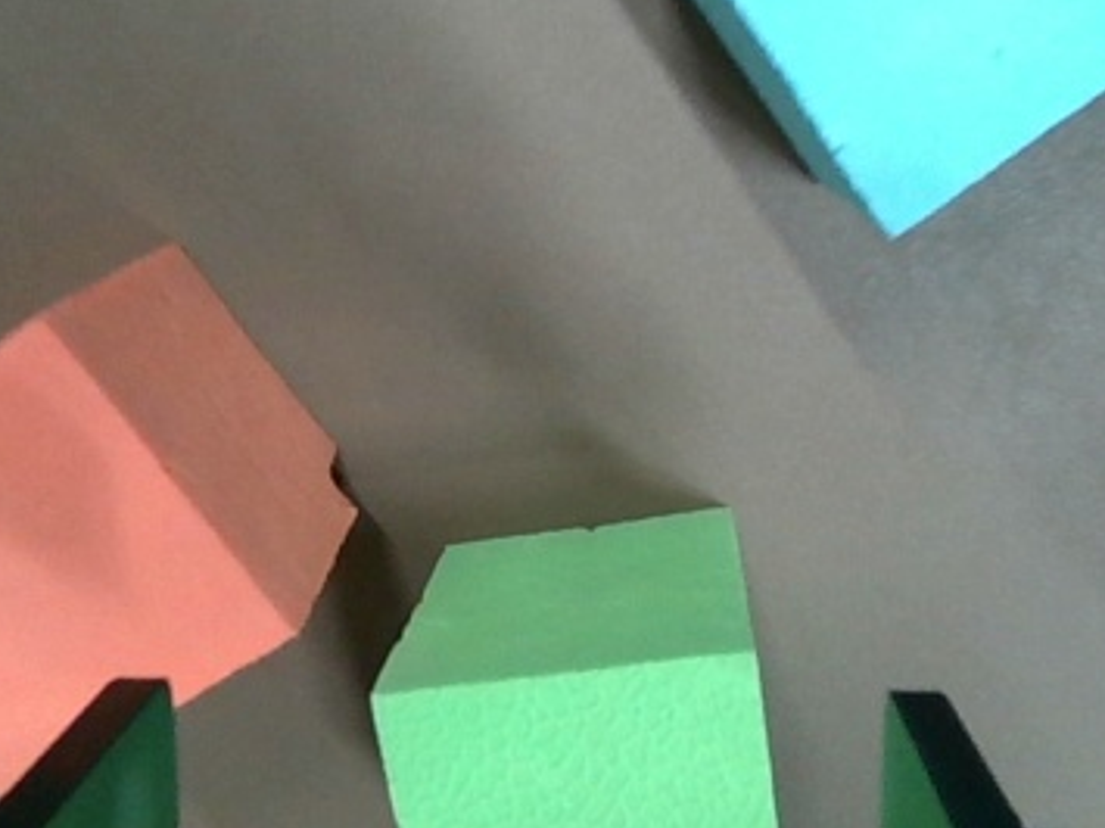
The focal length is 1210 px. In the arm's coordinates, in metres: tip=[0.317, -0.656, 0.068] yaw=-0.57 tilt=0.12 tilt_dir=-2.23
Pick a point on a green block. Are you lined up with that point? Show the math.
Green block: pixel (583, 795)
Spot straight below the gripper: (538, 697)
Gap right in the image ≈ 0.006 m
Gap up in the image ≈ -0.015 m
Image right, in the arm's axes = (cos(yaw), sin(yaw)) = (cos(-0.57), sin(-0.57)) = (0.842, -0.540)
Image up, in the arm's axes = (-sin(yaw), cos(yaw)) = (0.540, 0.842)
Move = gap right × image right + gap up × image up = 0.006 × (0.842, -0.540) + (-0.015) × (0.540, 0.842) = (-0.003, -0.016) m
Target = tip + move = (0.317, -0.656) + (-0.003, -0.016) = (0.314, -0.672) m
Length of the move = √((-0.003)² + (-0.016)²) = 0.016 m
Lined up (within 0.02 m)? 0.016 < 0.02, so yes
